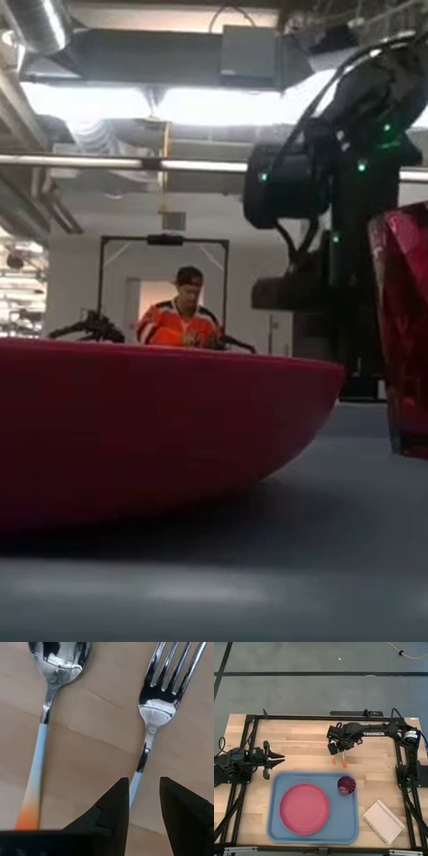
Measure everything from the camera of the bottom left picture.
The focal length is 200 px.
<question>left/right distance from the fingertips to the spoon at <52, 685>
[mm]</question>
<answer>left 58 millimetres</answer>
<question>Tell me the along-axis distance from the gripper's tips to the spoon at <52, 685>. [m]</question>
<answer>0.035 metres</answer>
